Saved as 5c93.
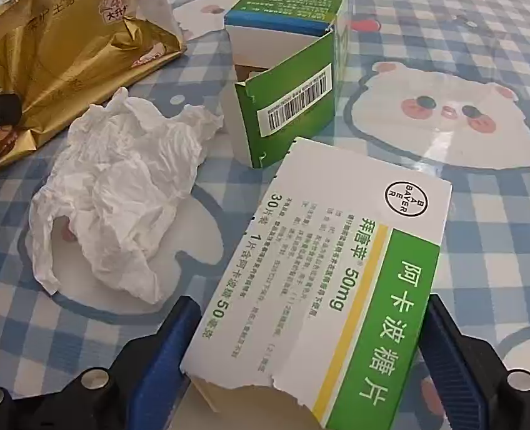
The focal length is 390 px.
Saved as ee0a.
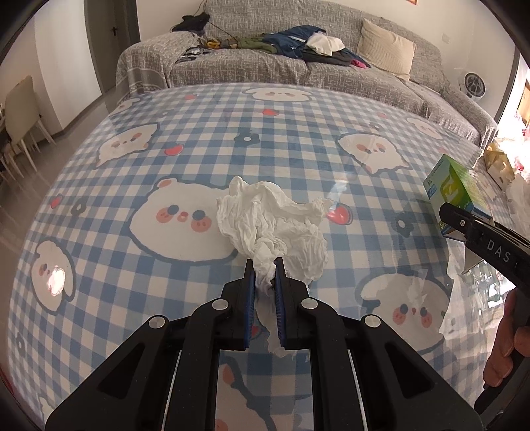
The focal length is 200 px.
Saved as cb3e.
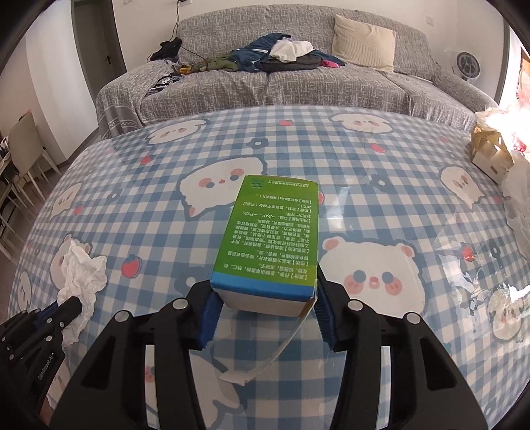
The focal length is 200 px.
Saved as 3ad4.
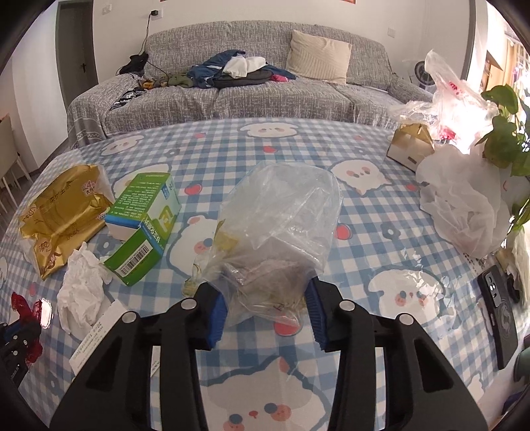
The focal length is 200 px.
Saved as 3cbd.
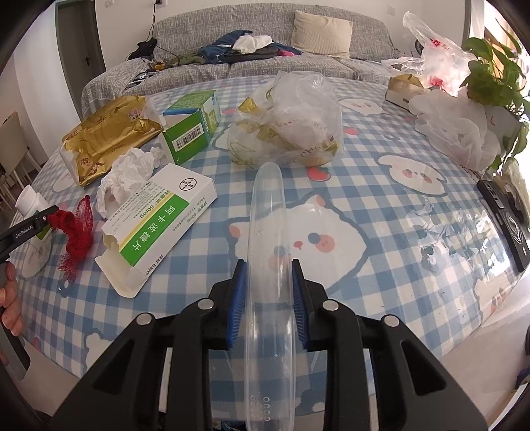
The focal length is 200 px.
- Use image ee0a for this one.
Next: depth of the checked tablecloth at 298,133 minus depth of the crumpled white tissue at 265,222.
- Roughly 104 mm farther from the camera.
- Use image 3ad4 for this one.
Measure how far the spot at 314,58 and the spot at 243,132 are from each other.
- The distance is about 1137 mm.
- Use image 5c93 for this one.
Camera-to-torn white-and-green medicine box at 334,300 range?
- The torn white-and-green medicine box at 334,300 sits about 100 mm away.
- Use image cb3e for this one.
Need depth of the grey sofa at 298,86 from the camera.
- Looks like 694 mm.
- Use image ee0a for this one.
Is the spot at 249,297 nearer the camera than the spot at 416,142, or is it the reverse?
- I'd say the spot at 249,297.
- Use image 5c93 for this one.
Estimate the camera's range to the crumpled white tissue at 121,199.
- That's 140 mm.
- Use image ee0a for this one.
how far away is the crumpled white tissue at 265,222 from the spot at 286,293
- I get 57 mm.
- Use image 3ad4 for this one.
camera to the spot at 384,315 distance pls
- 150 mm from the camera.
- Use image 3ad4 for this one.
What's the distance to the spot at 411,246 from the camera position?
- The camera is 203 mm from the spot at 411,246.
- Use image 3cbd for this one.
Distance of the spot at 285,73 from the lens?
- Estimated at 149 mm.
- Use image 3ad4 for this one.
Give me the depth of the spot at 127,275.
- 146 mm.
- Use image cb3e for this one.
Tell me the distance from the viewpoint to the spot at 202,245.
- 168 mm, roughly.
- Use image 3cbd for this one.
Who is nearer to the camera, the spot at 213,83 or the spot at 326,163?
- I'd say the spot at 326,163.
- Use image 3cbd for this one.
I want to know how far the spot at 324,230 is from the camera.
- Somewhere near 154 mm.
